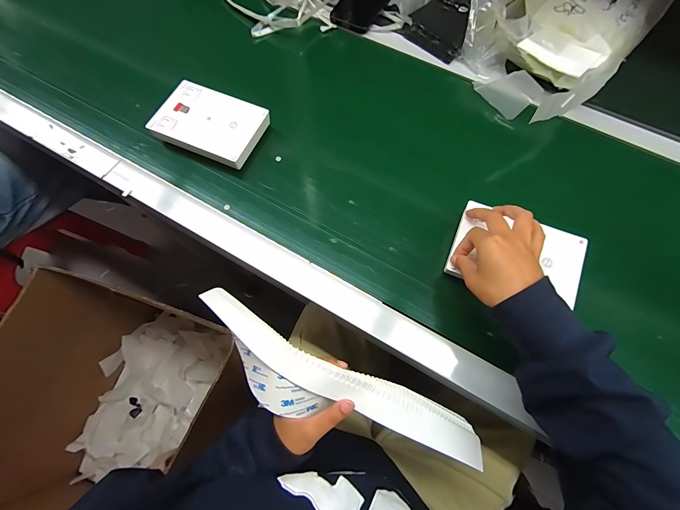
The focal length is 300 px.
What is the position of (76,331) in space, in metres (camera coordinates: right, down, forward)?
(-0.664, 0.192, 0.758)

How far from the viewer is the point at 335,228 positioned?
0.83m

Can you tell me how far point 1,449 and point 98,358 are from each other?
24.9cm

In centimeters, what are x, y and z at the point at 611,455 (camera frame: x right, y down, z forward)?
(20.8, 15.4, 23.0)

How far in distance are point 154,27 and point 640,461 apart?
184.3 centimetres

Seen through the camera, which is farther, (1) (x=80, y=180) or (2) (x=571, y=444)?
(1) (x=80, y=180)

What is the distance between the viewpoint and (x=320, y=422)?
0.29 metres

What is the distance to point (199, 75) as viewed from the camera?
1568 mm

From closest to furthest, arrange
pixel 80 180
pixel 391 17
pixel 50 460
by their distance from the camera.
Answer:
1. pixel 391 17
2. pixel 80 180
3. pixel 50 460

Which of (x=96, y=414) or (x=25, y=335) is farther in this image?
(x=96, y=414)

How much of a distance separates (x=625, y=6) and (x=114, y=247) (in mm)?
1558

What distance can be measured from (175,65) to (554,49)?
5.331 ft

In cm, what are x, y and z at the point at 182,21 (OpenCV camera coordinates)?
(-68.3, -101.7, 130.4)

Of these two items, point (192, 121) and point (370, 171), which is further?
point (370, 171)

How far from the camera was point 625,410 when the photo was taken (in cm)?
22.1

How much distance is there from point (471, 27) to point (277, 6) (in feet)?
1.12

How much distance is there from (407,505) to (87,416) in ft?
3.55

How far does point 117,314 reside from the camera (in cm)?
87.0

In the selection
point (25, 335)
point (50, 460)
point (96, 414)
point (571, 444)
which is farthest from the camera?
point (96, 414)

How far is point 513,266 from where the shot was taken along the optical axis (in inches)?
10.87

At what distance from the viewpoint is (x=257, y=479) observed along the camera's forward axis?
0.29m

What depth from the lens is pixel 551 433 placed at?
0.27 metres

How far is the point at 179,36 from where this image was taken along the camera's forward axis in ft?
4.51
